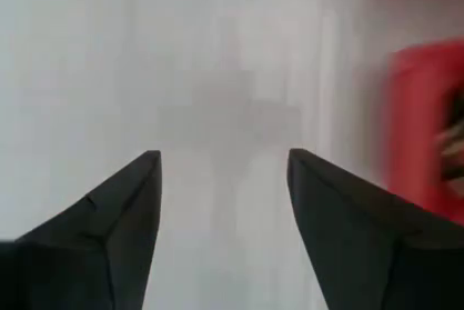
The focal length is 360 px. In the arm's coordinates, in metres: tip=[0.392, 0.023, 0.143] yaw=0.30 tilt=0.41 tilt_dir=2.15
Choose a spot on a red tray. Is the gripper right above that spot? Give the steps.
Red tray: at (432, 67)
Going straight down, the gripper lands at: (230, 141)
Offset right in the image: about 0.105 m
Offset up in the image: about 0.042 m
Image right, in the arm's axes = (cos(yaw), sin(yaw)) = (cos(0.30), sin(0.30)) = (0.955, 0.296)
Image up, in the arm's axes = (-sin(yaw), cos(yaw)) = (-0.296, 0.955)
Move = offset right * image right + offset up * image up = 0.105 * (0.955, 0.296) + 0.042 * (-0.296, 0.955) = (0.088, 0.071) m
Target = tip + move = (0.392, 0.023) + (0.088, 0.071) = (0.480, 0.094) m
Distance to move = sqrt(0.088^2 + 0.071^2) = 0.113 m
Lined up (within 0.02 m)? 0.113 >= 0.02, so no
